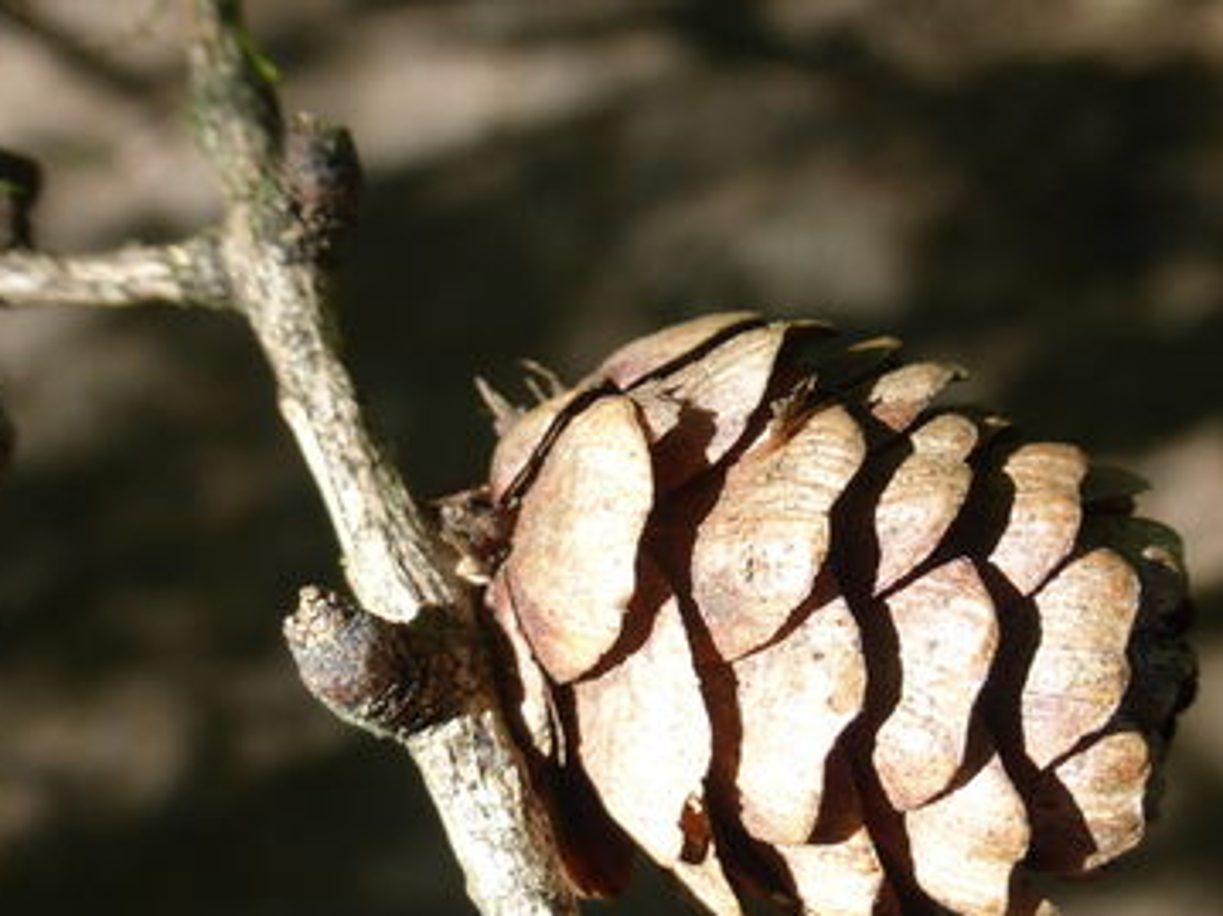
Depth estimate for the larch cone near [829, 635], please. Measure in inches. ~3.1in.
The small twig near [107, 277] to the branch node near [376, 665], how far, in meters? ~0.026m.
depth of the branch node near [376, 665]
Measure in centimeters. ~7.4cm.
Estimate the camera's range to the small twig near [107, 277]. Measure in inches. ~3.5in.
